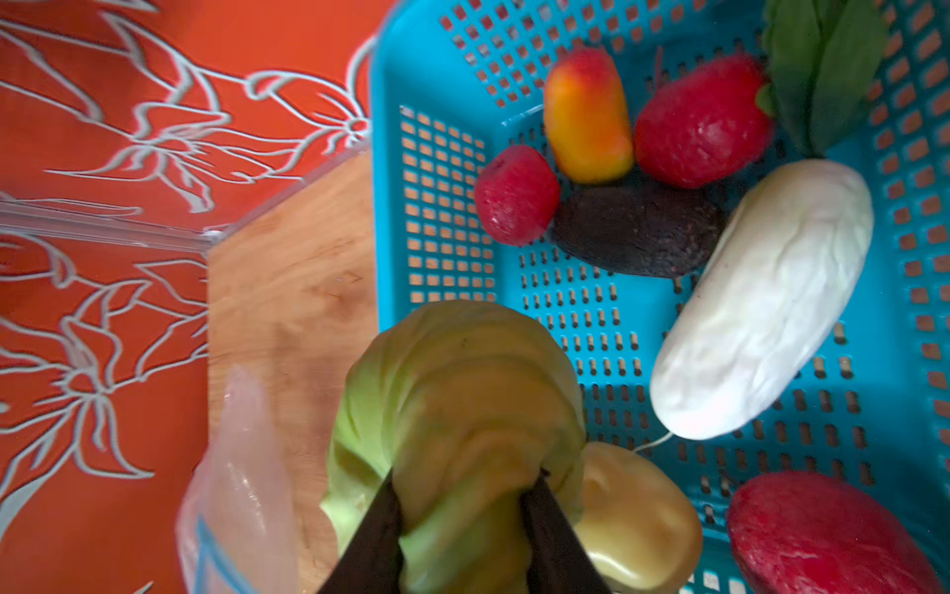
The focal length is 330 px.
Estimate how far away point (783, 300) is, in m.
0.14
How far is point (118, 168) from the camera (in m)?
0.44
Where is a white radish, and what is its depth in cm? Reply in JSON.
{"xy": [760, 314], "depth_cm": 14.2}
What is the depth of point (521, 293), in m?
0.26
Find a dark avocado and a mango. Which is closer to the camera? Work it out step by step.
Dark avocado: pixel (644, 229), depth ≈ 17.2 cm
Mango: pixel (589, 128), depth ≈ 19.4 cm
Depths: 17.2 < 19.4
Closer to the camera: dark avocado
